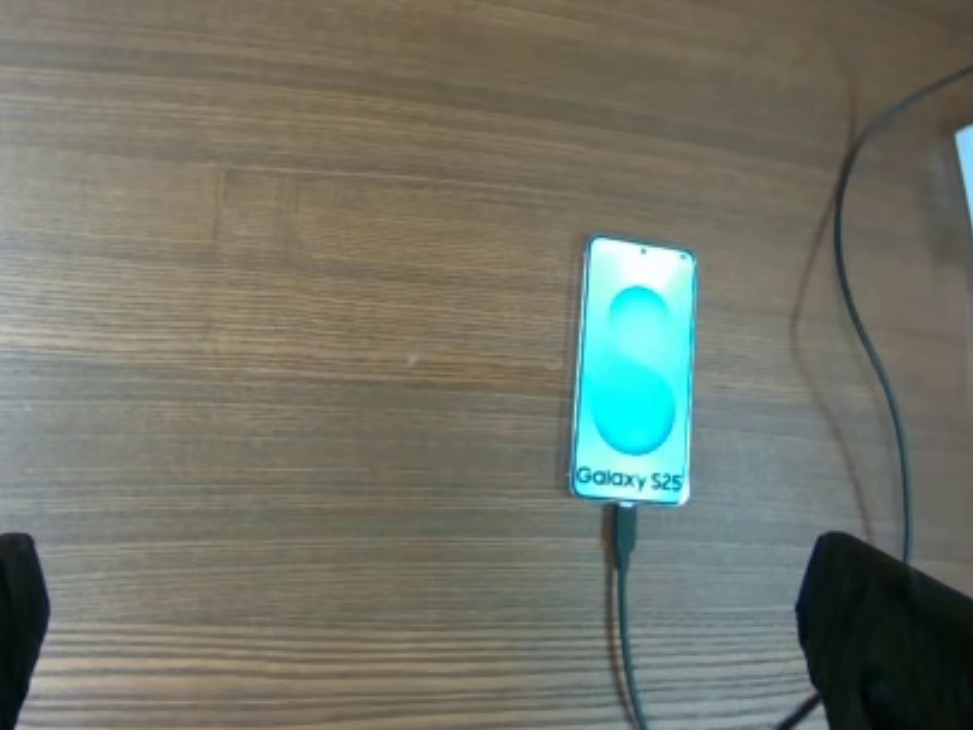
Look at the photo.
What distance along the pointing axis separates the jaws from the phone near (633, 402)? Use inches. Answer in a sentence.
Counting only the direction the gripper points, the phone near (633, 402) is ahead of the jaw tips by 11.6 in.
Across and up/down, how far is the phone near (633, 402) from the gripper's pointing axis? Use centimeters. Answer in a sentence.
To center the phone near (633, 402) on the tool axis, the gripper moves 11.3 cm right and 17.0 cm down.
